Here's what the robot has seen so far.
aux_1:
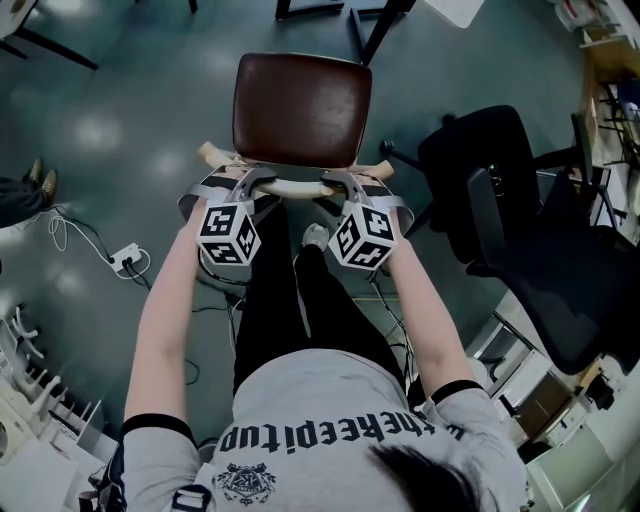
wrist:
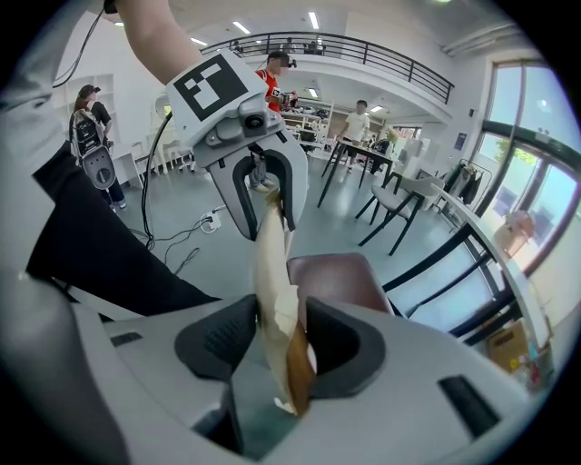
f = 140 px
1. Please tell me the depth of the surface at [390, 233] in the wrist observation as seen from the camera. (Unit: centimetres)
around 134.8cm
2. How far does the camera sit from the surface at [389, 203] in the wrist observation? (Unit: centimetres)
around 91.5cm
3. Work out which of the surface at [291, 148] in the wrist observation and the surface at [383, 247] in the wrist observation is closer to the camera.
the surface at [291, 148] in the wrist observation
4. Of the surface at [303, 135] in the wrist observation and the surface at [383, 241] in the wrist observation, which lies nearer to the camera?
the surface at [383, 241] in the wrist observation
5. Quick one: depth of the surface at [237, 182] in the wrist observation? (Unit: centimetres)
around 13.2cm
